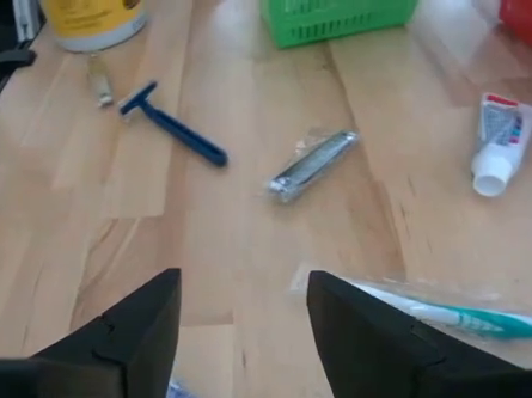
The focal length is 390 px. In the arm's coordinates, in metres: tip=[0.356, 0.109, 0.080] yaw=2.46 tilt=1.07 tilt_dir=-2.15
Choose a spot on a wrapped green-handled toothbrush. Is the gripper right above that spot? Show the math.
Wrapped green-handled toothbrush: at (458, 313)
Where the gripper would land: (273, 386)
Error right in the image ≈ 0.088 m
Error up in the image ≈ 0.025 m
Image right, in the arm's axes = (cos(yaw), sin(yaw)) = (cos(2.46), sin(2.46)) = (-0.777, 0.630)
Image up, in the arm's axes = (-sin(yaw), cos(yaw)) = (-0.630, -0.777)
Move = error right × image right + error up × image up = 0.088 × (-0.777, 0.630) + 0.025 × (-0.630, -0.777) = (-0.084, 0.036) m
Target = tip + move = (0.356, 0.109) + (-0.084, 0.036) = (0.272, 0.145) m
Length of the move = √((-0.084)² + 0.036²) = 0.091 m
Lined up (within 0.02 m)? 0.091 ≥ 0.02, so no
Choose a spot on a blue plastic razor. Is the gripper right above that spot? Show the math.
Blue plastic razor: at (177, 126)
Where the gripper would land: (273, 386)
Error right in the image ≈ -0.056 m
Error up in the image ≈ 0.193 m
Image right, in the arm's axes = (cos(yaw), sin(yaw)) = (cos(2.46), sin(2.46)) = (-0.777, 0.630)
Image up, in the arm's axes = (-sin(yaw), cos(yaw)) = (-0.630, -0.777)
Move = error right × image right + error up × image up = -0.056 × (-0.777, 0.630) + 0.193 × (-0.630, -0.777) = (-0.078, -0.185) m
Target = tip + move = (0.356, 0.109) + (-0.078, -0.185) = (0.278, -0.076) m
Length of the move = √((-0.078)² + (-0.185)²) = 0.201 m
Lined up (within 0.02 m)? 0.201 ≥ 0.02, so no
